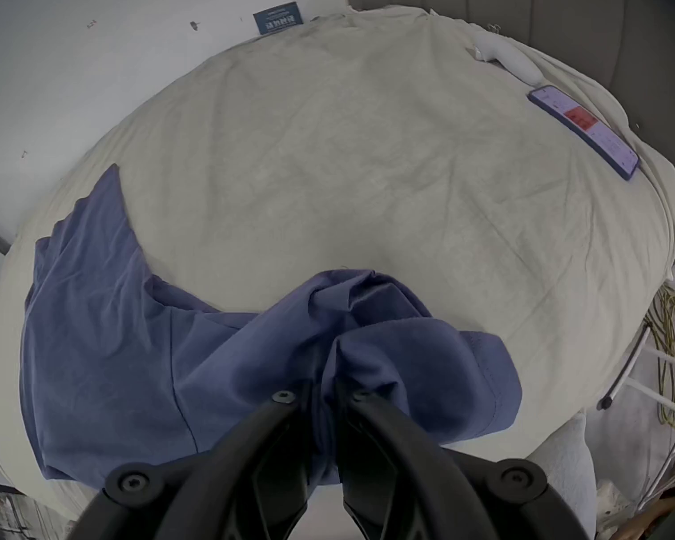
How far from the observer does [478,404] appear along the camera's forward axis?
0.325 feet

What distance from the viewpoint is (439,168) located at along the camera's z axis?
176 millimetres

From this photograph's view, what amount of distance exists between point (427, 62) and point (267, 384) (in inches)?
16.08

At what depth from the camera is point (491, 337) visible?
11.9 cm

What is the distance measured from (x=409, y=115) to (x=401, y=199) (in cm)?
11.0

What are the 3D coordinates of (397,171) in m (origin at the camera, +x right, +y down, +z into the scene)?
(0.047, -0.076, 0.182)

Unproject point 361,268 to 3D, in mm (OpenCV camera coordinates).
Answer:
(15, -1, 153)

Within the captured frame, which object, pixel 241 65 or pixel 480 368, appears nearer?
pixel 480 368

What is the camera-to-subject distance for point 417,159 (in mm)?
184

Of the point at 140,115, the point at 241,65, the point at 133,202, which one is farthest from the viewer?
the point at 140,115

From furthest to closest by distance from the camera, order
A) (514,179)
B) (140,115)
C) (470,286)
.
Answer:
(140,115)
(514,179)
(470,286)

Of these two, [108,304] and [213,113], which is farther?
[213,113]

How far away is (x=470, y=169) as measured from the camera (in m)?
0.171

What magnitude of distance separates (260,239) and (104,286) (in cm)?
19.9

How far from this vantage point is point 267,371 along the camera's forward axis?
0.125 meters

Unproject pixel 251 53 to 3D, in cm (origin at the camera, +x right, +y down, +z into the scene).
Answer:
(-21.4, -56.3, 47.2)

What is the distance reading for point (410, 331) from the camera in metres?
0.114

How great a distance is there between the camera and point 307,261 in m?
0.162

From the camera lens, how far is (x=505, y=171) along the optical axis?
6.50 inches

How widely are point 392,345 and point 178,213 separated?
0.735ft

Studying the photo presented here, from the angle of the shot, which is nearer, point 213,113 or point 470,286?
point 470,286

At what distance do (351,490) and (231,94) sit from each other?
19.06 inches

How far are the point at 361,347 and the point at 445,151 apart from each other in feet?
0.556
